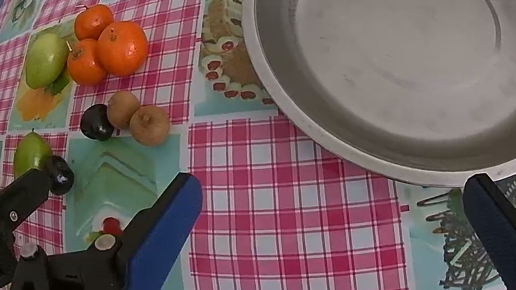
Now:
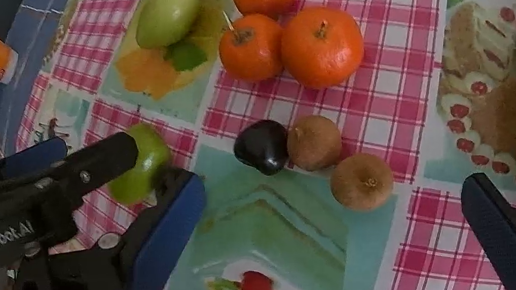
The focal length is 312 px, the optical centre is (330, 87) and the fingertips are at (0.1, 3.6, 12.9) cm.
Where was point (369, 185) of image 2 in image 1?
[145, 120]
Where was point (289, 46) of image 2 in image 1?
[100, 51]
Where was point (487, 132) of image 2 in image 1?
[235, 74]
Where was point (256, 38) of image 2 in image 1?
[85, 53]
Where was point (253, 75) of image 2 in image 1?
[89, 80]
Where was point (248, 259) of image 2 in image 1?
[104, 209]
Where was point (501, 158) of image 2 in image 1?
[247, 88]
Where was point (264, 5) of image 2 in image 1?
[91, 32]
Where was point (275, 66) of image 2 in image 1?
[100, 70]
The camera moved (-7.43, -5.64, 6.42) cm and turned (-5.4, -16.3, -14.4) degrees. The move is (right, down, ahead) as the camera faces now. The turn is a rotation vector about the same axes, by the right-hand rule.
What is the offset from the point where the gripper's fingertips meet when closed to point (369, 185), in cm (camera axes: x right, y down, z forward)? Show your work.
Same point in image 1: (145, 120)
Lens distortion: noticeable, but triangulation still works here
With the camera's turn undone = (145, 120) rotated by (5.4, 16.3, 14.4) degrees = (251, 57)
Parallax in y = 57 - 185 = -128 px
Pixels from centre = 57 - 87 = -30 px
Depth = (focal length * move down - pixels from centre * move ahead) / parallax = (312 * (-5.64) - (-30) * 6.42) / (-128) = (-1759.68 - (-192.6)) / (-128) = -1567.08 / (-128) = 12.2 cm
Right of the camera = (x - centre x) * depth / focal length = (369 - 330) * 12.2 / 312 = 1.5 cm
Down from the camera = (y - centre y) * depth / focal length = (185 - 87) * 12.2 / 312 = 3.8 cm
Offset = (right, down, depth) - fingertips = (1.5, 3.8, 12.2) - (0.1, 3.6, 12.9) = (1.4, 0.2, -0.7) cm
Is that point where the fingertips would close? yes
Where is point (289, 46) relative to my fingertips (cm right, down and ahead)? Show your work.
Same point in image 1: (100, 51)
Lens distortion: too large to triangulate
Depth: about 13.8 cm
Right of the camera = (x - centre x) * depth / focal length = (289 - 330) * 13.8 / 312 = -1.8 cm
Down from the camera = (y - centre y) * depth / focal length = (46 - 87) * 13.8 / 312 = -1.8 cm
Offset = (right, down, depth) - fingertips = (-1.8, -1.8, 13.8) - (0.1, 3.6, 12.9) = (-1.9, -5.4, 0.9) cm
Is that point where the fingertips would close? no
